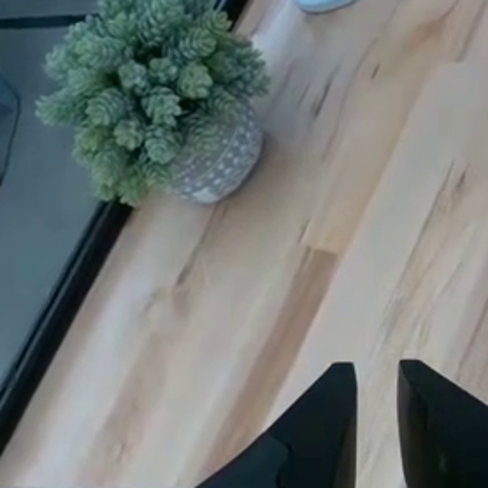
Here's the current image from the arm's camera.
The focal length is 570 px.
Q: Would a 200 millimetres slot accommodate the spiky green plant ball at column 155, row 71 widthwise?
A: yes
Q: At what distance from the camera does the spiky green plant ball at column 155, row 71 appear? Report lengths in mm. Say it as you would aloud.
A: three hundred forty-two millimetres
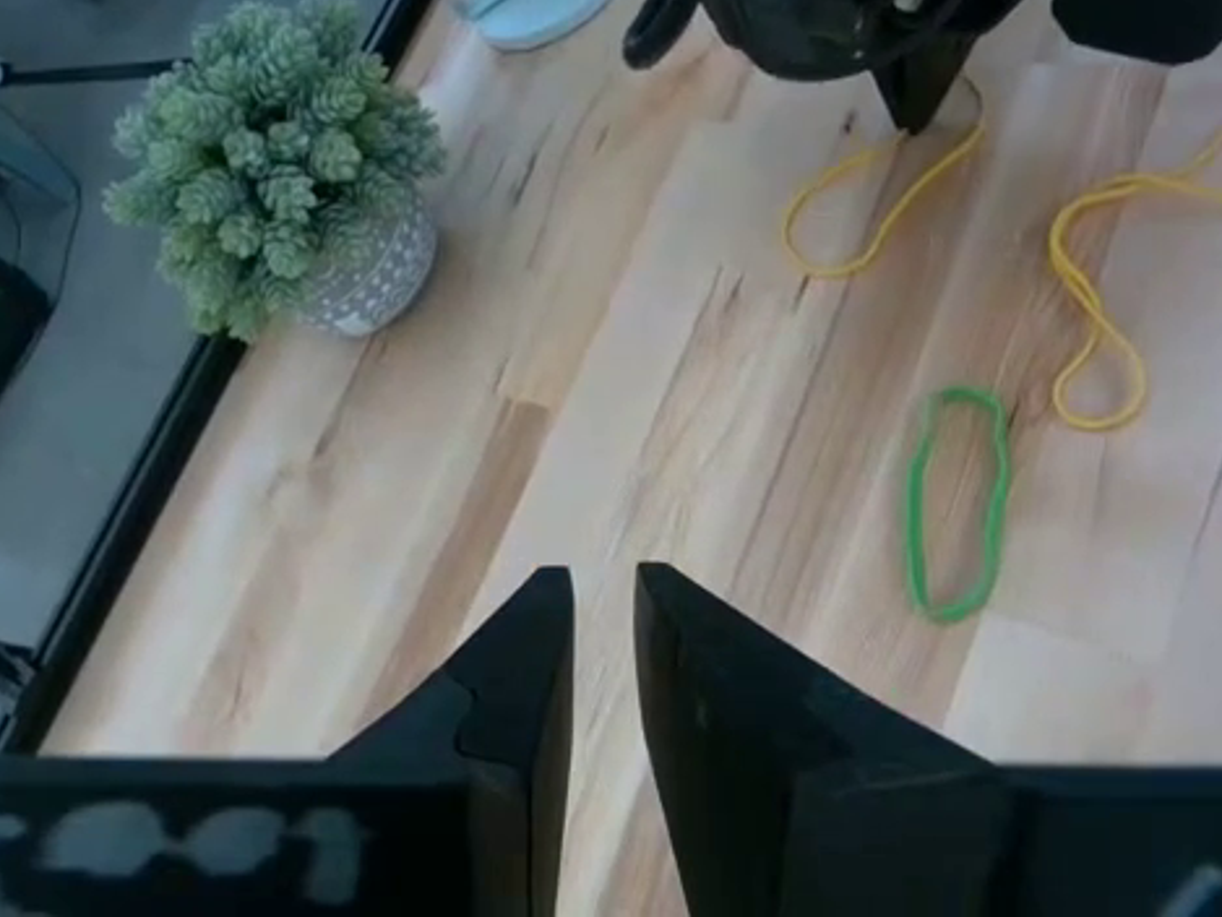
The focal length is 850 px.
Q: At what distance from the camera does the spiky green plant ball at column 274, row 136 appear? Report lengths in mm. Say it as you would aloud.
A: three hundred forty-one millimetres
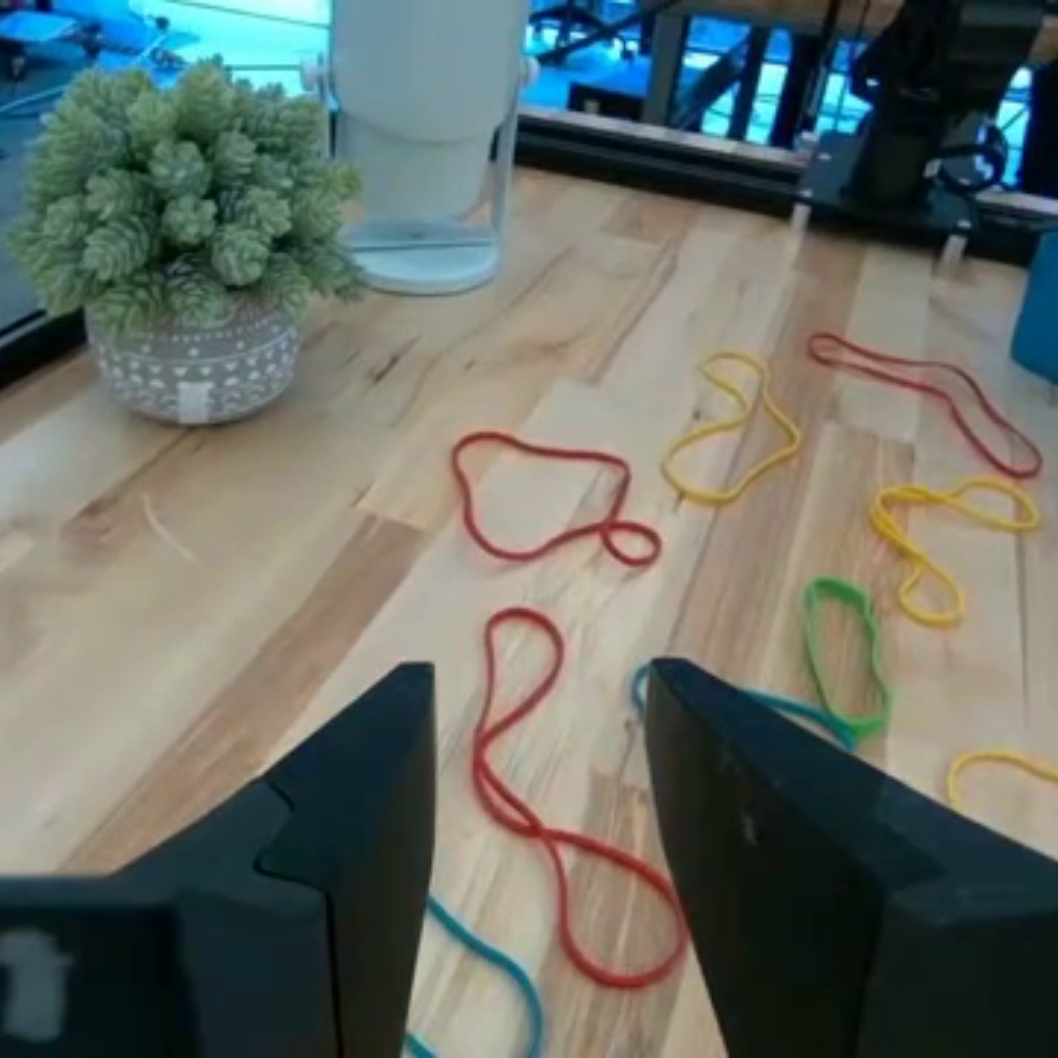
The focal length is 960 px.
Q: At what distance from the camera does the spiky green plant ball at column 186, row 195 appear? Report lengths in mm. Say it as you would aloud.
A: three hundred fifty-two millimetres
